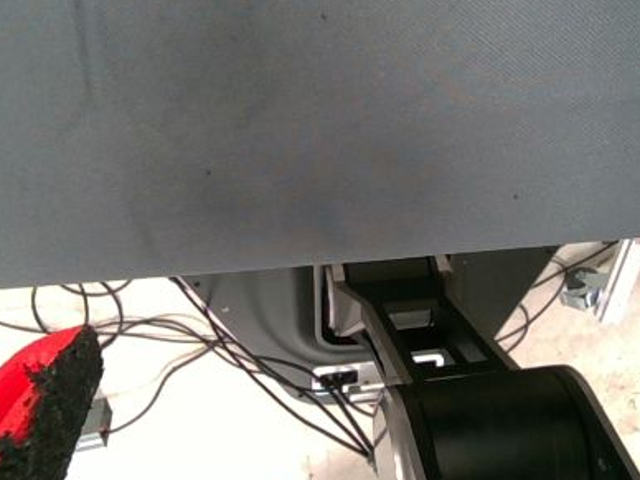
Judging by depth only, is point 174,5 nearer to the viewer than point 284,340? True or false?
true
